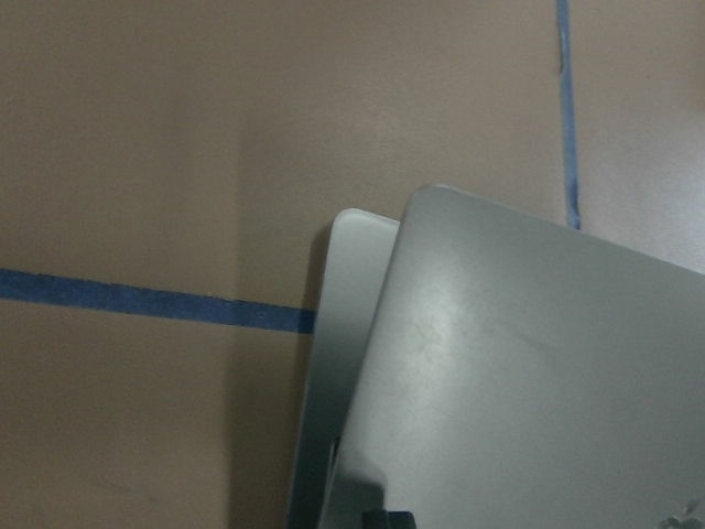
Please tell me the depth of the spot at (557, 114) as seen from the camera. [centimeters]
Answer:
29.6 centimeters
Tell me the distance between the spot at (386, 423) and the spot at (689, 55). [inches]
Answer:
14.1 inches
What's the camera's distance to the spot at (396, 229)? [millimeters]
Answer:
228 millimeters
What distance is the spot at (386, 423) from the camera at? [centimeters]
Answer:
17.1 centimeters
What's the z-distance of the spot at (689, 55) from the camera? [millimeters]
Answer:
361 millimeters
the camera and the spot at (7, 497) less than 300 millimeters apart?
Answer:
yes
